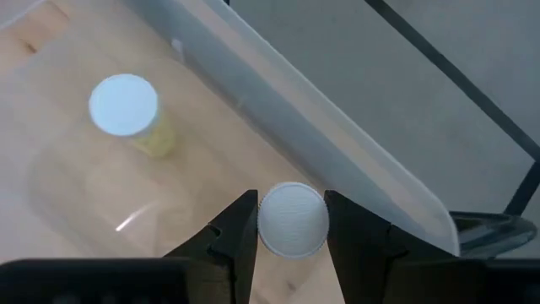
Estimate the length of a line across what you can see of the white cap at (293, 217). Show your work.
Physical size ≈ 2.6 cm
Edge pixels: (293, 182), (293, 257)
Size in the image = 257 − 182 = 75 px
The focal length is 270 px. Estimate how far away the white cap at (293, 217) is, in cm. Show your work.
Distance = focal length × physical size / size in the image = 270 × 2.6 / 75 = 9.4 cm
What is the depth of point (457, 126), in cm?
122.3
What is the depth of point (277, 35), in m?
1.149
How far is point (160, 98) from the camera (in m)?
0.184
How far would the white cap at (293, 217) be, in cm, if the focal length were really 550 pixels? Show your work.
Distance = focal length × physical size / size in the image = 550 × 2.6 / 75 = 19.1 cm
